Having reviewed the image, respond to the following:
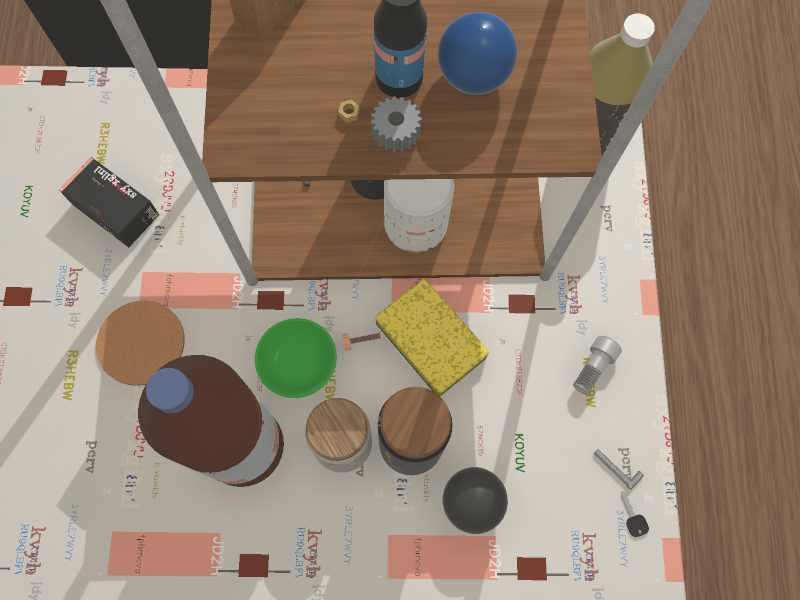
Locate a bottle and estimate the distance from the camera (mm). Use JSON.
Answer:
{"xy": [210, 421], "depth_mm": 604}

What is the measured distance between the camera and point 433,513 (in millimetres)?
841

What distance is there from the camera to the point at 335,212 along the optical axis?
936 mm

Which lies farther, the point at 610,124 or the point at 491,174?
the point at 610,124

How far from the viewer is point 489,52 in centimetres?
63.6

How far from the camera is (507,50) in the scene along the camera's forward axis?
0.64m

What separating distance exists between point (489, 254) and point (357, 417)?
0.27m

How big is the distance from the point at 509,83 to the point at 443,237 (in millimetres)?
257

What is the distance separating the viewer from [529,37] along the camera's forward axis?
71.3 cm

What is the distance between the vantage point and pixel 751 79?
1.92 m

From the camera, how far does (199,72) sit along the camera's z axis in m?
1.00

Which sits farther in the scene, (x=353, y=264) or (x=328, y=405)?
(x=353, y=264)

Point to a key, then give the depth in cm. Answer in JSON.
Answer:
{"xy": [634, 519], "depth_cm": 83.9}

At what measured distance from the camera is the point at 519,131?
68.4 cm

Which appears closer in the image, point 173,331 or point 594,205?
point 173,331

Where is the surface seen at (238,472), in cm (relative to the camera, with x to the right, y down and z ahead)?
(-15.0, 16.0, 73.7)

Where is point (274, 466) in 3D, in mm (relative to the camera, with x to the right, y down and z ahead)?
(-133, 176, 840)

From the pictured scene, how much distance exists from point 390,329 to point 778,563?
114.8cm

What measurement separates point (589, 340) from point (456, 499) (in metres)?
0.25
